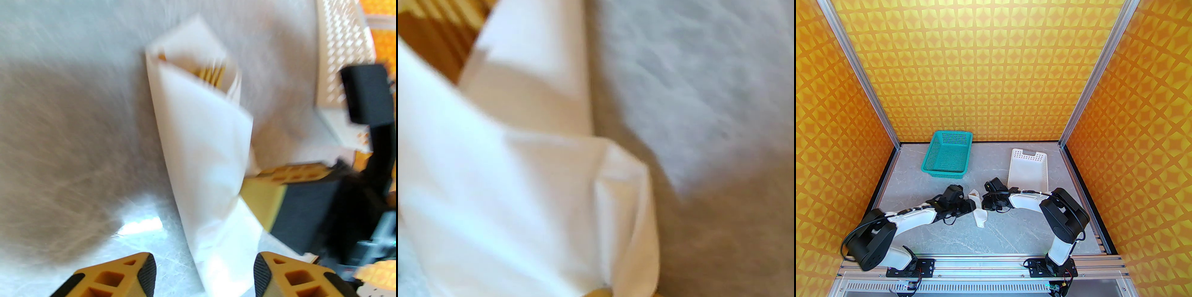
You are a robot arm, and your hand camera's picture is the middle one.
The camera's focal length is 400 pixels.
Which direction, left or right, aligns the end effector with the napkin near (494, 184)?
left
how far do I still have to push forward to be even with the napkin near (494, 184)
1.1 centimetres
